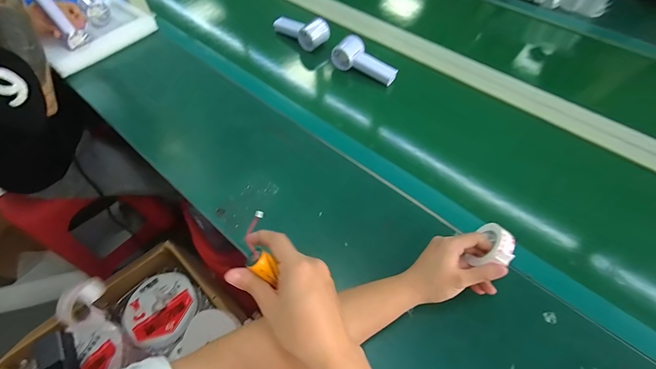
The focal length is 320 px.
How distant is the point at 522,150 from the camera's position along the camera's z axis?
761mm

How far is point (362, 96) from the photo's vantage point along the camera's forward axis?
75.7cm

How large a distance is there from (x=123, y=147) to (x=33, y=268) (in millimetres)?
824

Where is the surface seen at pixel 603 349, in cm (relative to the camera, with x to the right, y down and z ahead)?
(35.1, 21.0, 40.2)

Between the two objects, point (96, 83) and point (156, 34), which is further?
point (156, 34)

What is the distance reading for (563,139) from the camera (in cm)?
70.4

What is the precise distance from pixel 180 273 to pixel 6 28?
26.93 inches

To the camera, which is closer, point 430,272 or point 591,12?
point 430,272

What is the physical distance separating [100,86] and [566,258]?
3.198 ft

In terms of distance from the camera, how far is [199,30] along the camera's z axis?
86.6 centimetres

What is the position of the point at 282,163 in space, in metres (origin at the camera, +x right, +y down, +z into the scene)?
(-0.100, -0.047, 0.704)

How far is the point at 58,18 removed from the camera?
717mm

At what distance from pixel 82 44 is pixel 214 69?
1.110 feet

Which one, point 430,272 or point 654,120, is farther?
point 654,120

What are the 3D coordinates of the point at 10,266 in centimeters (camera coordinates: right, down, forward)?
(-118.7, 30.7, 118.3)

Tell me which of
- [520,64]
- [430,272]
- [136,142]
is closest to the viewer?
[430,272]

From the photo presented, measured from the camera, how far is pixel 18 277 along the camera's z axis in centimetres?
120.7

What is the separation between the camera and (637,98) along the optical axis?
3.664 ft

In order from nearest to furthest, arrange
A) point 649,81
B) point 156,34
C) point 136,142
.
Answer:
point 136,142 < point 156,34 < point 649,81

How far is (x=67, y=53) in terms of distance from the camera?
75.3 cm

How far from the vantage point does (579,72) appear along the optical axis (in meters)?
1.254

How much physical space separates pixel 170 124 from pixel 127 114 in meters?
0.098

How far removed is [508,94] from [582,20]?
0.400m
